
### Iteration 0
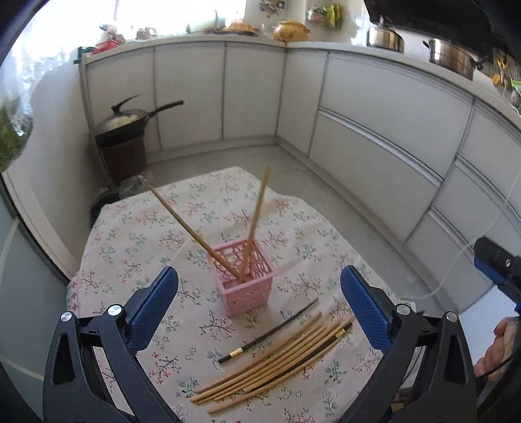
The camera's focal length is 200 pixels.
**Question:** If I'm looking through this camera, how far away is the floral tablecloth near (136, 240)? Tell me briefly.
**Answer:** 37.6 cm, roughly.

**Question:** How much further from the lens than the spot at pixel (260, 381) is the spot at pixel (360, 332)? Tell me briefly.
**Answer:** Estimated 6.4 cm.

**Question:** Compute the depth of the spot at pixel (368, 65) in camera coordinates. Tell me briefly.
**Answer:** It's about 57.8 cm away.

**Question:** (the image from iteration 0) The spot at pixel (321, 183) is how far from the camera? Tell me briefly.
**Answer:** The spot at pixel (321, 183) sits about 112.1 cm away.


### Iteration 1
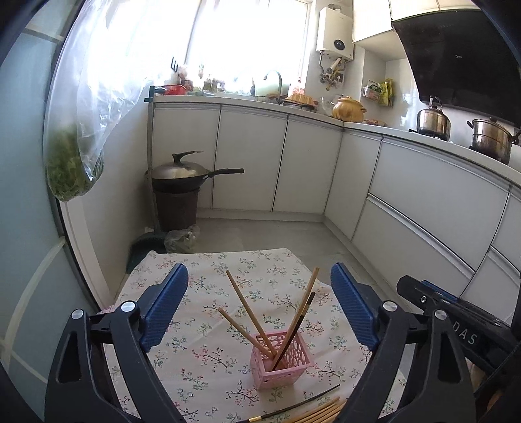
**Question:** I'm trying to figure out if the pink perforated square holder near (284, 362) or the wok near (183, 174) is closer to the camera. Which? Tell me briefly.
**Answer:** Pretty sure it's the pink perforated square holder.

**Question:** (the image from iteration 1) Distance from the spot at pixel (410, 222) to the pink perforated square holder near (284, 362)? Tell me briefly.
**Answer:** That's roughly 78.4 cm.

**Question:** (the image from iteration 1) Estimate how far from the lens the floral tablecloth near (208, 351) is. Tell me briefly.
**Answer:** It's about 30.7 cm away.

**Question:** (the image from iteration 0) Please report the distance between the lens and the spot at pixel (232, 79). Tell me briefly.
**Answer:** Around 100.1 cm.

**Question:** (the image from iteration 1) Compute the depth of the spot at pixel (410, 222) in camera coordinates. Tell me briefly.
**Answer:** It's about 70.4 cm away.

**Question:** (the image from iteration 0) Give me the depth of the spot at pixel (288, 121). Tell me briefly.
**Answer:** Around 123.0 cm.

